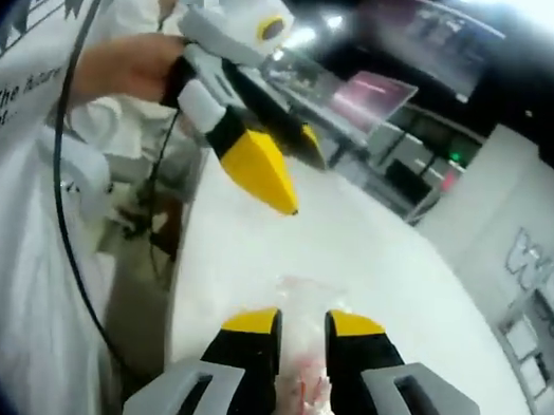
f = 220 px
greater camera distance (point 409,140, point 434,68):
point 409,140
farther from viewpoint point 232,44 vs point 464,203:
point 464,203
point 471,278 camera depth:
5.7 feet
